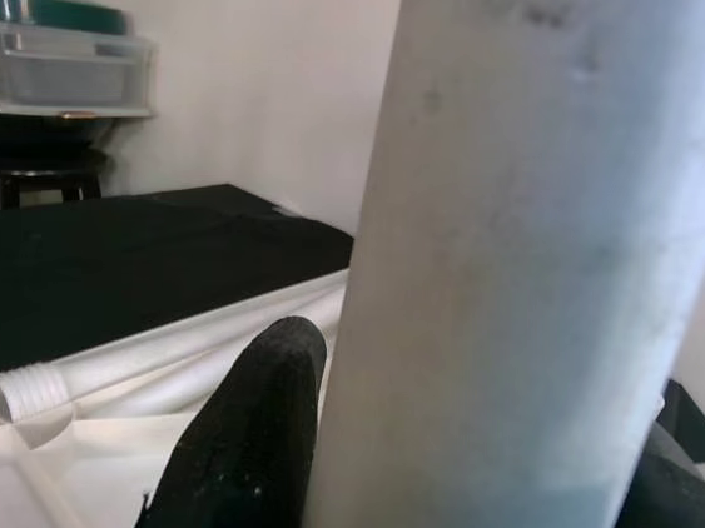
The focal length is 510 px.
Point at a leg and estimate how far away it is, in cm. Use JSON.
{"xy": [525, 272], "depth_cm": 5.4}
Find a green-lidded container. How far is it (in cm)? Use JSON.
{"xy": [49, 58], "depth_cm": 85.6}
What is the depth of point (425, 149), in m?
0.055
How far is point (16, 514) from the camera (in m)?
0.304
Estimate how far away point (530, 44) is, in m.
0.050
